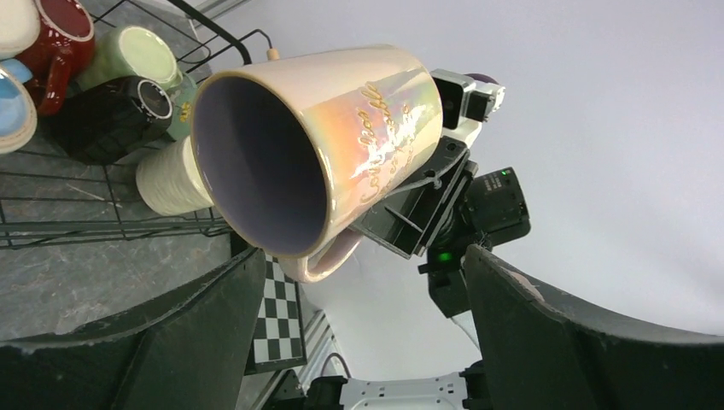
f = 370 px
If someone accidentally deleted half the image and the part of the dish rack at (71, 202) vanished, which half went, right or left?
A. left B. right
A
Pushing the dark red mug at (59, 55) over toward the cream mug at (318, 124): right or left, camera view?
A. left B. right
B
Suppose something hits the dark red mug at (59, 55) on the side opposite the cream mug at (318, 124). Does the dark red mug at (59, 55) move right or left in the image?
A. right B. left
A
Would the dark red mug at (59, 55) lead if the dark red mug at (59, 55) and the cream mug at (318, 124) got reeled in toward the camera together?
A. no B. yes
A
